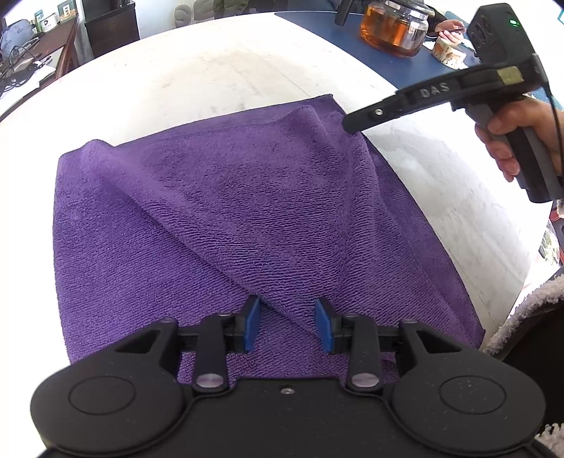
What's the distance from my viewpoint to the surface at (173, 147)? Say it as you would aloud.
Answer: Eighteen centimetres
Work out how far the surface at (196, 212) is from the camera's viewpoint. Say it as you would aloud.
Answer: Fifteen centimetres
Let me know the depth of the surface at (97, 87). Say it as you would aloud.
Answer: Twenty-two centimetres
